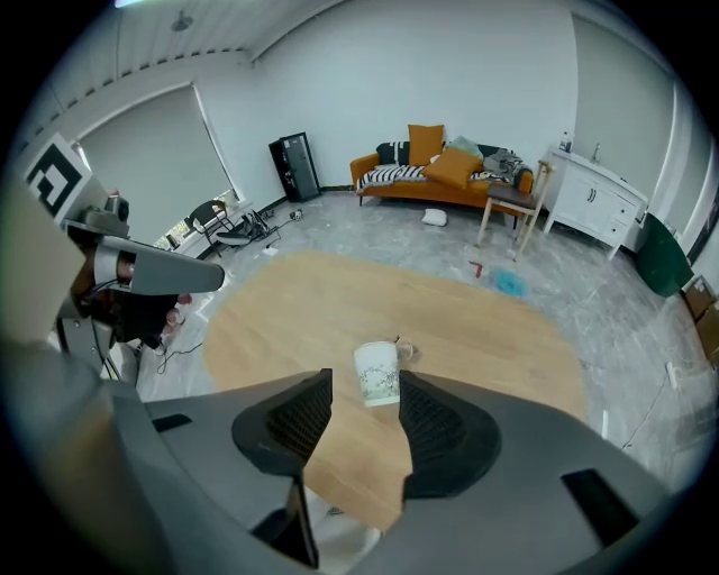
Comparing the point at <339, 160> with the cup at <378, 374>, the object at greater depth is the point at <339, 160>.
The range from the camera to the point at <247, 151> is 186.8 centimetres.
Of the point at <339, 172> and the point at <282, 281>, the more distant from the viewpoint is the point at <339, 172>.
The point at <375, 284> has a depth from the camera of 41.3 centimetres.
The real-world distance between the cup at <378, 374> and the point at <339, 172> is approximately 281.6 centimetres.
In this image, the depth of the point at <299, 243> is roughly 156.1 centimetres.
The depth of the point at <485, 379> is 22.9 centimetres.
